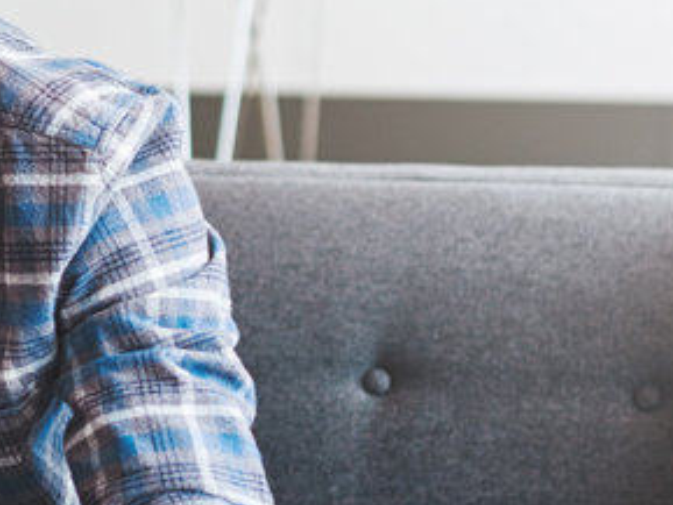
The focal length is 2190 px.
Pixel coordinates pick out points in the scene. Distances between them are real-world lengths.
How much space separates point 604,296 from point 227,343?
435 millimetres

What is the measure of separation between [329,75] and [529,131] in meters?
0.46

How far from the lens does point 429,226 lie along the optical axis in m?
1.62

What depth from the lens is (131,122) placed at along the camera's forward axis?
126 cm

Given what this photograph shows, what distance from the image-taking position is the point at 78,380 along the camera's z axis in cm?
120

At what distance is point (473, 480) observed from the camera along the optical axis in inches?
62.7

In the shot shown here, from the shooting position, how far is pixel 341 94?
4.95 m

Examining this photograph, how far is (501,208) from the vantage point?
1.63 metres

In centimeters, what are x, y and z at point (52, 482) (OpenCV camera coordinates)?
(-16, 13, 125)

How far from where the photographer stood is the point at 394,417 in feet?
5.24

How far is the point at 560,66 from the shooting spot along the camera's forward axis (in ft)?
15.9

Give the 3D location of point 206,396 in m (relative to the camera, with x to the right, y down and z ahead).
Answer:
(-0.07, 0.08, 1.19)

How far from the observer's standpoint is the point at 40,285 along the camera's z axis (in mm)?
1214

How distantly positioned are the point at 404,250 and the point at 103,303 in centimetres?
43

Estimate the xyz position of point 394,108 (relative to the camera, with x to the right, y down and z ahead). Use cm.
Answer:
(13, -32, 495)
